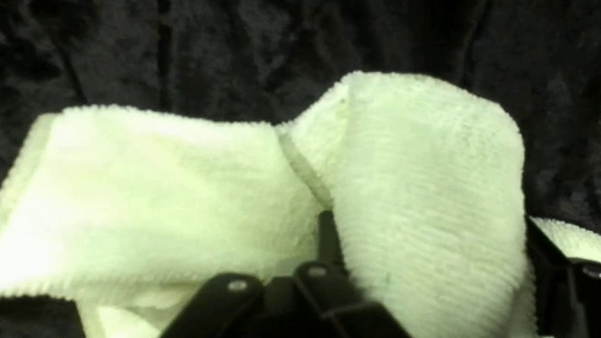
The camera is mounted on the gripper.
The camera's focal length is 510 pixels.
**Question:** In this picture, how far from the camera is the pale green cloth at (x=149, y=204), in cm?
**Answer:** About 14.5 cm.

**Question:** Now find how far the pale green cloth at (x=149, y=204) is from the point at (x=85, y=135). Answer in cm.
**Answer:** About 2.5 cm.

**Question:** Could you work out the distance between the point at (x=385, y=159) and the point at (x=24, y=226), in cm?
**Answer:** About 9.5 cm.

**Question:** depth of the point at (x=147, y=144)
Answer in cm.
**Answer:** About 14.5 cm.

